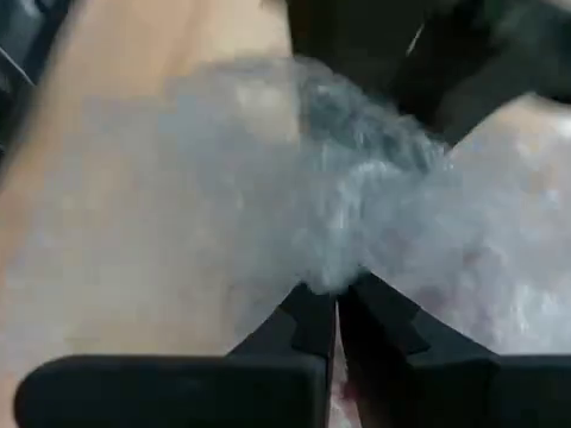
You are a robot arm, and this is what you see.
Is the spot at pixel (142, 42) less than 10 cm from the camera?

no

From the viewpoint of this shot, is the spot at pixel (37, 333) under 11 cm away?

no

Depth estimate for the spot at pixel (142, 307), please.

~17.4 cm

